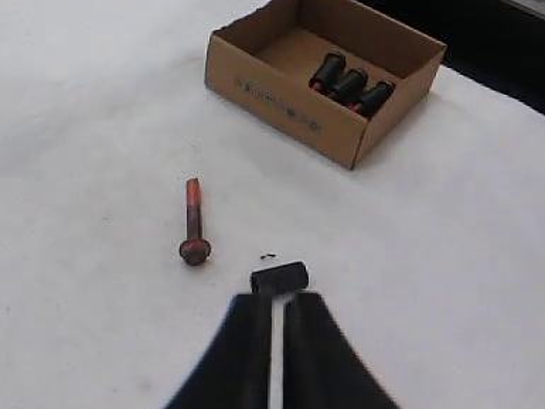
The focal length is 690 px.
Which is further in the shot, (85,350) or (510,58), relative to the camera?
(510,58)

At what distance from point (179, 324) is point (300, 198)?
140 mm

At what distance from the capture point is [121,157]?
52.1 centimetres

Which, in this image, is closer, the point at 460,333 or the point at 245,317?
the point at 245,317

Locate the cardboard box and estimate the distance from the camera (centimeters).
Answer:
(279, 91), 54.3 centimeters

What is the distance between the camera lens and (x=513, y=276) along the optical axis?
0.496 meters

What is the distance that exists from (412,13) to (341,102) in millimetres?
209

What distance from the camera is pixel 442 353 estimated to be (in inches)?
17.50

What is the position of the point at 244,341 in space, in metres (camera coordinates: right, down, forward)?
(-0.004, 0.019, 0.100)

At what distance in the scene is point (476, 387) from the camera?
432mm

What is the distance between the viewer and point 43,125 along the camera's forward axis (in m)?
0.532

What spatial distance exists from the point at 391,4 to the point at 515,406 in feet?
1.521

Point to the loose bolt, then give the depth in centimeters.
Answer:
(194, 220), 47.5 centimeters

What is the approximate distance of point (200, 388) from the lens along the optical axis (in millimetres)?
88

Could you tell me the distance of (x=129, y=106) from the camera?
56.1 cm

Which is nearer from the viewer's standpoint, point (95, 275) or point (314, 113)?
point (95, 275)

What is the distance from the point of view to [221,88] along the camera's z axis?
582mm

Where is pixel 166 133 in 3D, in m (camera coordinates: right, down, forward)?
(-0.085, -0.056, 0.545)

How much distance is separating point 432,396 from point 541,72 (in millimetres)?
394

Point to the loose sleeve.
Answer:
[279, 278]
